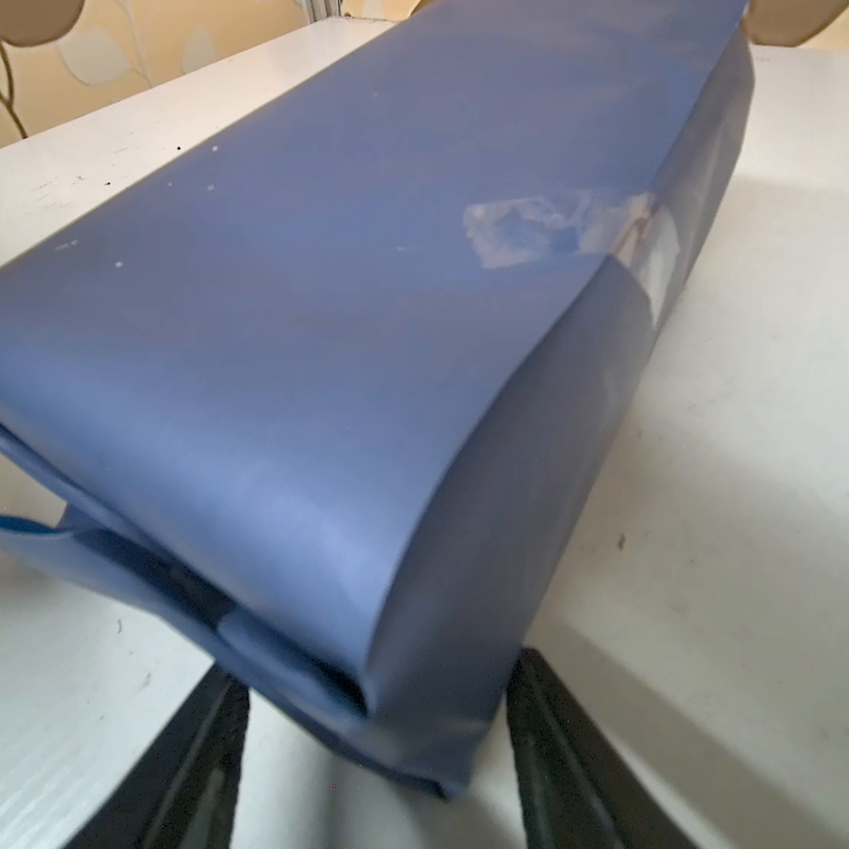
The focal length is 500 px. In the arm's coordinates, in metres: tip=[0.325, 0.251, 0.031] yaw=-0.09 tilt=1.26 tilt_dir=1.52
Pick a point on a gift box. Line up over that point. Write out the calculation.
Gift box: pixel (309, 367)
Going straight down, the gripper lands at: (372, 676)
Offset right in the image ≈ -0.003 m
Offset up in the image ≈ 0.027 m
Image right, in the arm's axes = (cos(yaw), sin(yaw)) = (cos(-0.09), sin(-0.09)) = (0.996, -0.090)
Image up, in the arm's axes = (-sin(yaw), cos(yaw)) = (0.090, 0.996)
Move = offset right × image right + offset up × image up = -0.003 × (0.996, -0.090) + 0.027 × (0.090, 0.996) = (-0.001, 0.027) m
Goal = tip + move = (0.325, 0.251) + (-0.001, 0.027) = (0.324, 0.278) m
Length of the move = √((-0.001)² + 0.027²) = 0.027 m
Already lined up (within 0.02 m)? 0.027 ≥ 0.02, so no
